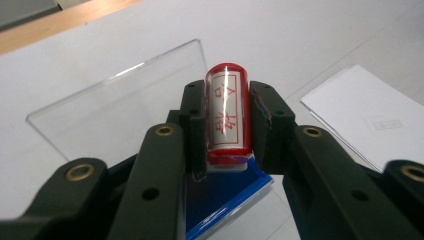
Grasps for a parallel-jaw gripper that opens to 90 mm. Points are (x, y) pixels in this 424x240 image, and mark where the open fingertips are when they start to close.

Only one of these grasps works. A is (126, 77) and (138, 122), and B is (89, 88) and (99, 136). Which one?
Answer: B

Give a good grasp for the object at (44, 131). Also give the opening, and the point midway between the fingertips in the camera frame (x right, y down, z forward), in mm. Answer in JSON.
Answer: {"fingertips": [[21, 96], [71, 142]], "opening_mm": 77, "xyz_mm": [-141, -2, 182]}

